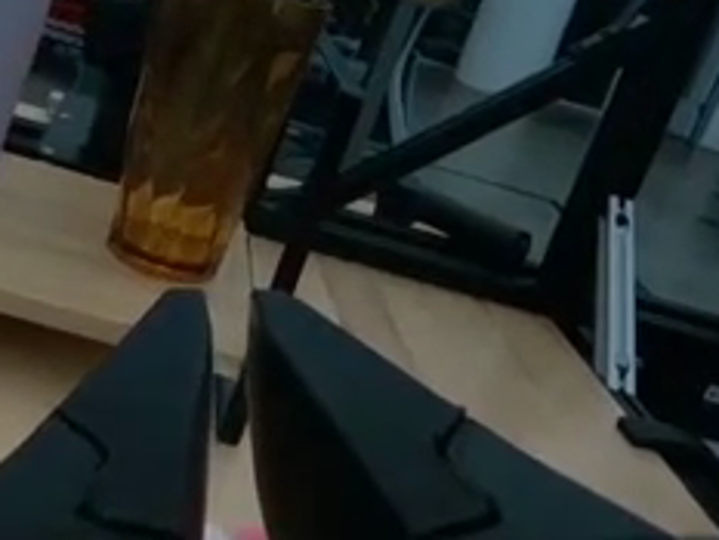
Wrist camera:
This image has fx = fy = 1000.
viewer distance to the spot at (424, 211): 91.1cm
the spot at (251, 146) camera depth: 51.3cm
the spot at (72, 115) z distance from camera: 74.9cm
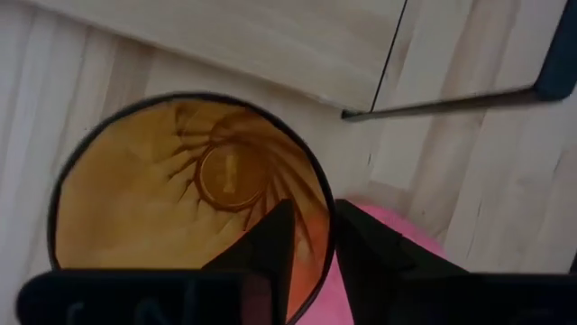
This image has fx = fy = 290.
viewer distance to the spot at (468, 125): 27.1cm
the spot at (380, 131) camera depth: 26.0cm
the spot at (522, 39) z distance from camera: 27.3cm
